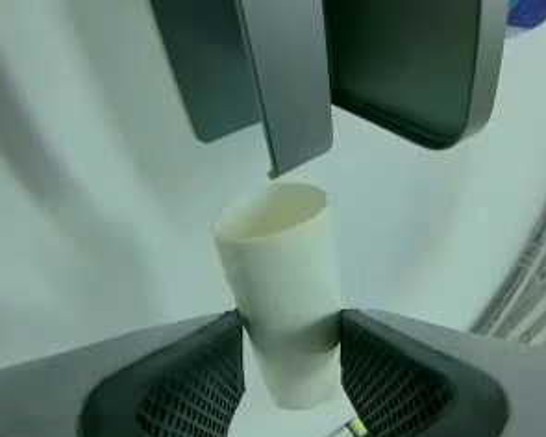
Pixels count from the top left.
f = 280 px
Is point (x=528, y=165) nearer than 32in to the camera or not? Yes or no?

yes

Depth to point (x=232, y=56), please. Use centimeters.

about 11.8cm

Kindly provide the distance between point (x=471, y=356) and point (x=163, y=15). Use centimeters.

about 16.2cm

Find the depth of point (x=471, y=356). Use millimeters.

about 65mm

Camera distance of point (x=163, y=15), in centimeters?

about 9.5cm

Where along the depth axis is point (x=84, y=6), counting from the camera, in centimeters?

about 8.0cm

